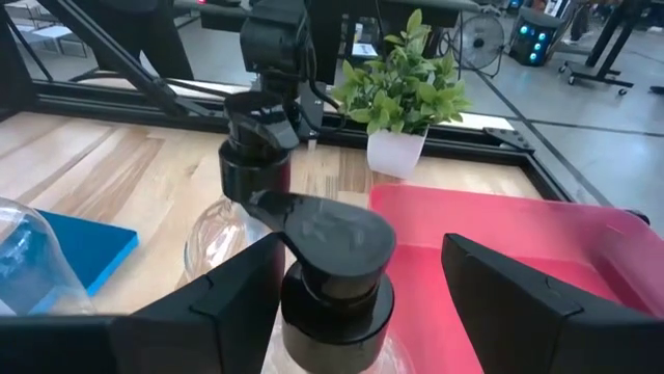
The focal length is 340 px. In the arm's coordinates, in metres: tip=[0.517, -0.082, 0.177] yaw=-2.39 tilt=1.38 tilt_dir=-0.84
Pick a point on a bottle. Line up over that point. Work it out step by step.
Bottle: pixel (43, 290)
Spot straight below the gripper: below the image
Error right in the image: about -0.151 m
Error up in the image: about 0.035 m
Image right, in the arm's axes = (cos(yaw), sin(yaw)) = (cos(-2.39), sin(-2.39)) = (-0.731, -0.683)
Image up, in the arm's axes = (-sin(yaw), cos(yaw)) = (0.683, -0.731)
Move = error right * image right + error up * image up = -0.151 * (-0.731, -0.683) + 0.035 * (0.683, -0.731) = (0.134, 0.078) m
Target = tip + move = (0.517, -0.082) + (0.134, 0.078) = (0.651, -0.004) m
Distance to move = sqrt(0.134^2 + 0.078^2) = 0.155 m
Already lined up (within 0.02 m)? 0.155 >= 0.02, so no
